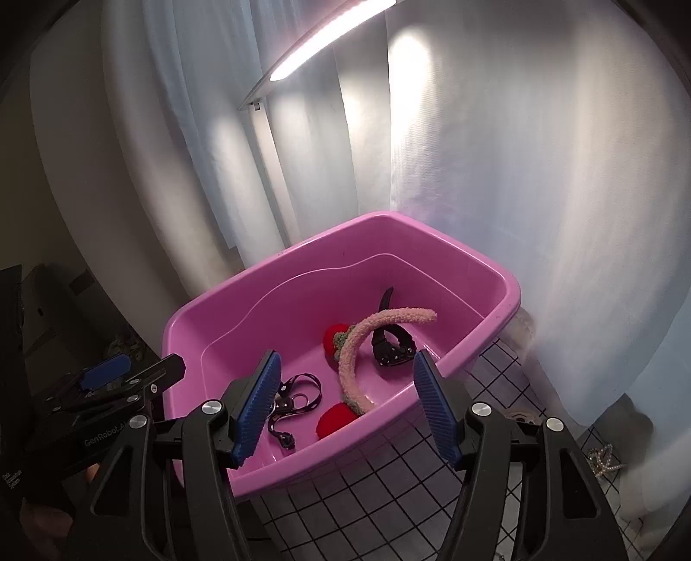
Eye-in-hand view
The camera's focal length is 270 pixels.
### What distance separates the surface at (x=476, y=288) from the camera?
27.0 cm

### If I'm looking through this camera, how far away is the surface at (x=206, y=211)?
45.7 cm

### Out of the surface at (x=205, y=259) and the surface at (x=372, y=165), which is closer in?
The surface at (x=372, y=165)

### Quick one: the surface at (x=530, y=474) or the surface at (x=172, y=143), which is farther out from the camera?
The surface at (x=172, y=143)

### I want to know how far the surface at (x=238, y=427) is from the camera.
6.8 cm

